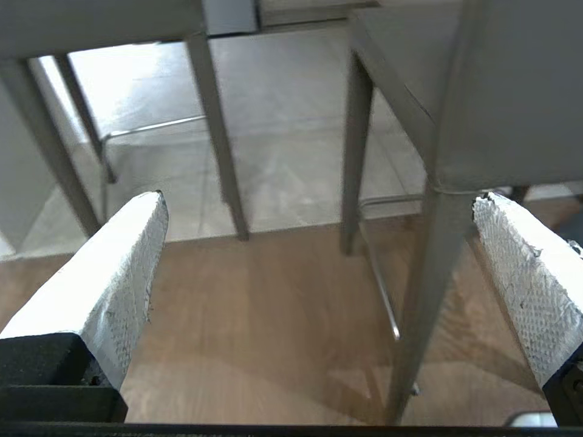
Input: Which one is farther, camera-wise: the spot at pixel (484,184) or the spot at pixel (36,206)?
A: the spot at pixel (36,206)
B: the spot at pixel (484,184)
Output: A: the spot at pixel (36,206)
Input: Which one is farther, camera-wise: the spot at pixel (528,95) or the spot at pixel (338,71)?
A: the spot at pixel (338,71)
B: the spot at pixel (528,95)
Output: A: the spot at pixel (338,71)
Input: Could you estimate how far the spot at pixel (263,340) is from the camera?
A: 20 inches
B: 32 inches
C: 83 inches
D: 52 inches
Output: B: 32 inches
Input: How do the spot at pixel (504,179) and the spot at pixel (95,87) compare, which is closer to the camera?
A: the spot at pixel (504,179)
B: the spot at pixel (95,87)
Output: A: the spot at pixel (504,179)
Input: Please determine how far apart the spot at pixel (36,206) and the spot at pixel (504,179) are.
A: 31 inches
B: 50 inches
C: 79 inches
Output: B: 50 inches
